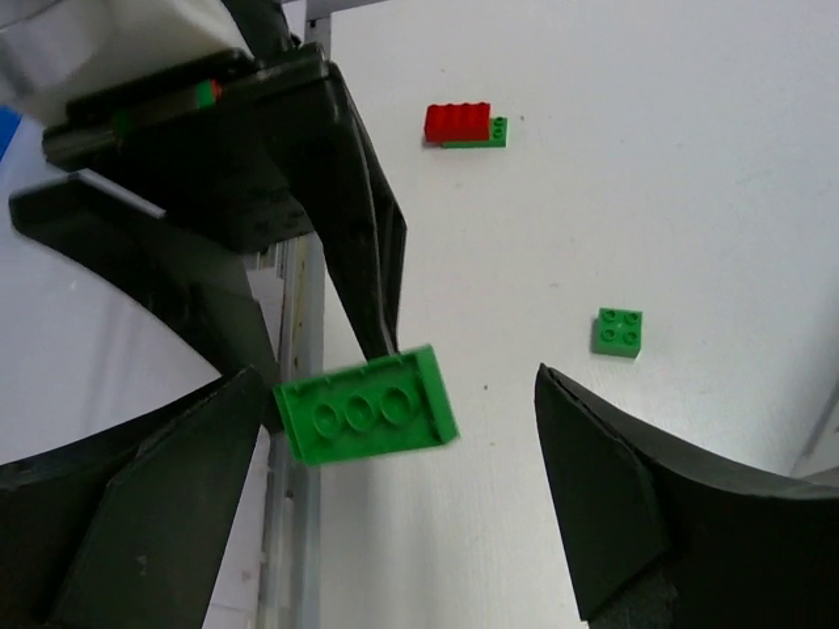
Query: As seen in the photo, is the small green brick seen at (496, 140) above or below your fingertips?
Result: Above
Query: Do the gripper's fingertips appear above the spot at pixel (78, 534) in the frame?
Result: Yes
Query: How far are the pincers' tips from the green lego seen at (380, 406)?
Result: 1.0 in
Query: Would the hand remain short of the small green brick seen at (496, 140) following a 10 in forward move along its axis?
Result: Yes
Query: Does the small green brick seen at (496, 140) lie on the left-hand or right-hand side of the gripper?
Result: Right
